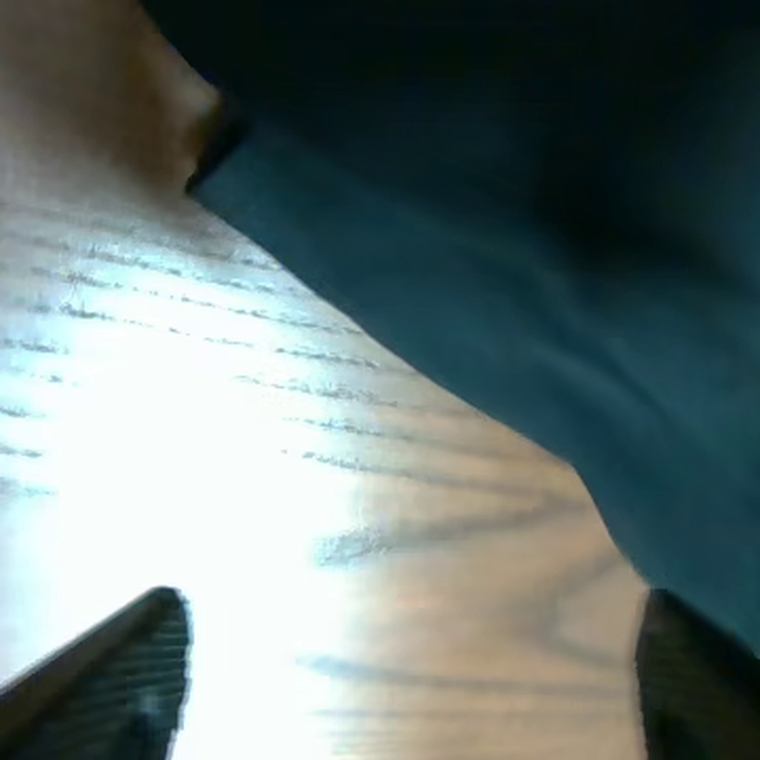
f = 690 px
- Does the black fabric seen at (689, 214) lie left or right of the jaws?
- right
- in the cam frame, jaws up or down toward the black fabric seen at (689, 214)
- up
